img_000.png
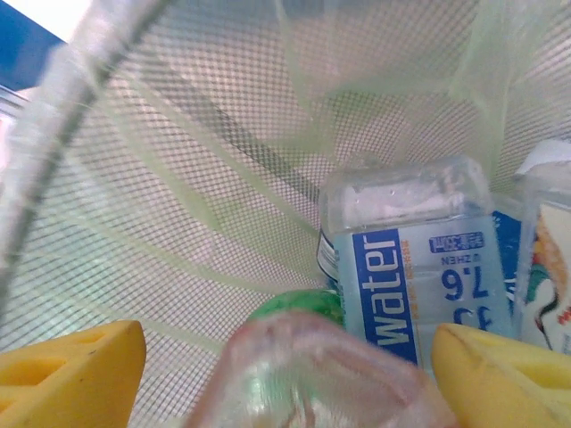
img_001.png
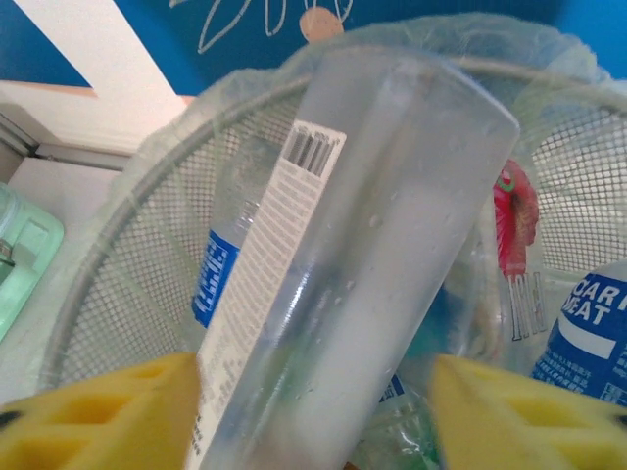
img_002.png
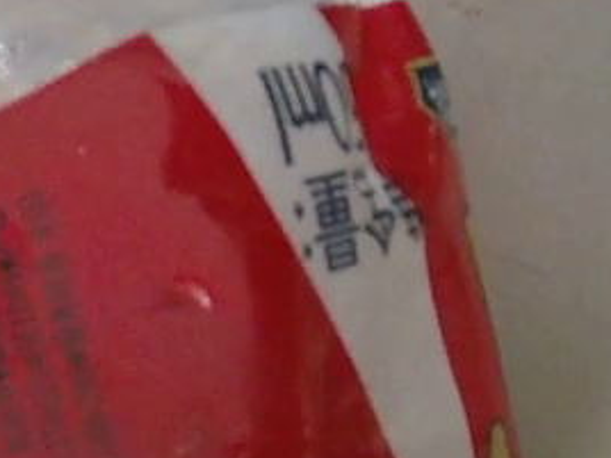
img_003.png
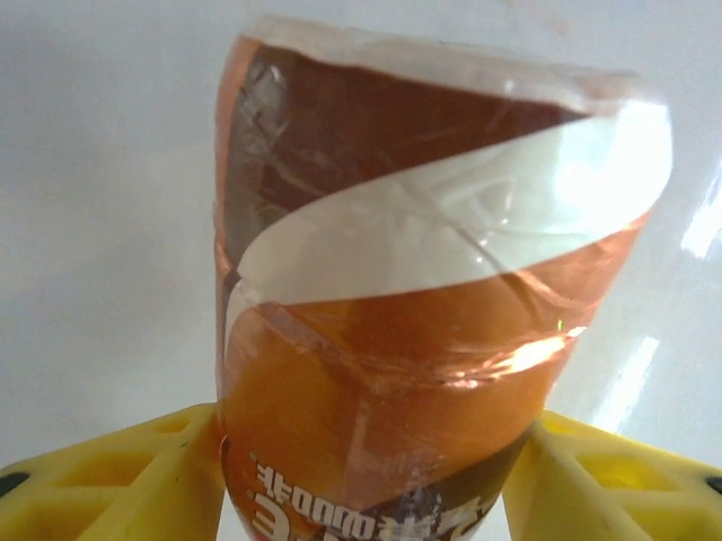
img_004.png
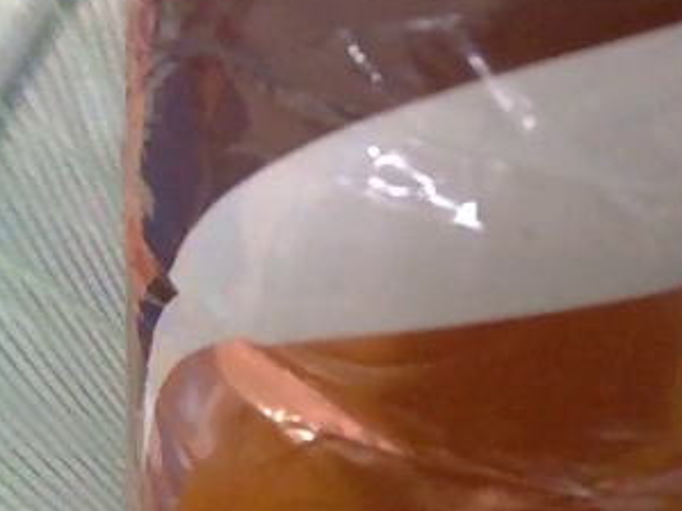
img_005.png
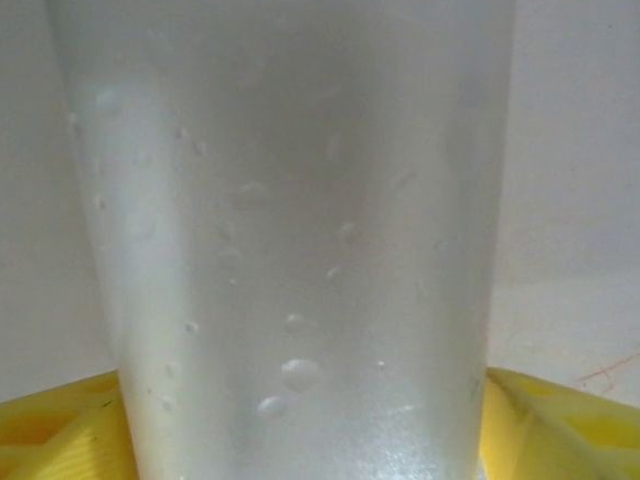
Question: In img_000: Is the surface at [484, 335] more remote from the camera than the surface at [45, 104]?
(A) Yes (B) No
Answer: (B) No

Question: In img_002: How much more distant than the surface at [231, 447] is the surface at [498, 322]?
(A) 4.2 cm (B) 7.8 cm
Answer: (A) 4.2 cm

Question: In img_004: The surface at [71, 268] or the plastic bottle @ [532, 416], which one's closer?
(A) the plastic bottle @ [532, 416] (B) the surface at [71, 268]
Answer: (A) the plastic bottle @ [532, 416]

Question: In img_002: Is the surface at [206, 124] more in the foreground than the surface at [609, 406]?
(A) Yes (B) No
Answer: (A) Yes

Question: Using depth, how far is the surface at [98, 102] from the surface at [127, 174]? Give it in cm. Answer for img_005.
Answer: 1.1 cm

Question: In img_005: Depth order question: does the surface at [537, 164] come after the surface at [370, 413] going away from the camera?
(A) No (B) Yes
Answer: (B) Yes

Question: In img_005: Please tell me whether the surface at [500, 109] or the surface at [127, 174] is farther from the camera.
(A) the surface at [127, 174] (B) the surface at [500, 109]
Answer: (B) the surface at [500, 109]

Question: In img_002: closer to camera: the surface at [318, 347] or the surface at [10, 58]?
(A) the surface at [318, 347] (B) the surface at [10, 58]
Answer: (A) the surface at [318, 347]

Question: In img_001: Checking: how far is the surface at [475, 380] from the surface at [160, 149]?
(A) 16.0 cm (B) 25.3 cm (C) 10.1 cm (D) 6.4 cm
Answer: (A) 16.0 cm

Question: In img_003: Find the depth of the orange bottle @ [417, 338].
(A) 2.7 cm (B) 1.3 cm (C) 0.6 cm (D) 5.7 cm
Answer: (D) 5.7 cm

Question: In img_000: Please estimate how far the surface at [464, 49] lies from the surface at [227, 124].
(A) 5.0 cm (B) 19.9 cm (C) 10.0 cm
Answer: (C) 10.0 cm

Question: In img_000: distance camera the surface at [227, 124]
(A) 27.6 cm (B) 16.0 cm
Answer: (B) 16.0 cm

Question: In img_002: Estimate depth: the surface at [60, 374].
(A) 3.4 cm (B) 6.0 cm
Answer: (B) 6.0 cm

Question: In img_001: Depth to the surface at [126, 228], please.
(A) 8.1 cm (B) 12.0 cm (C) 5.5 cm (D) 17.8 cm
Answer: (D) 17.8 cm

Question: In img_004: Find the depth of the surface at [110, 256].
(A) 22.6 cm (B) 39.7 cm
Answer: (A) 22.6 cm

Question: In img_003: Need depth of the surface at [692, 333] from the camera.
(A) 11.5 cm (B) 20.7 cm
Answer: (A) 11.5 cm

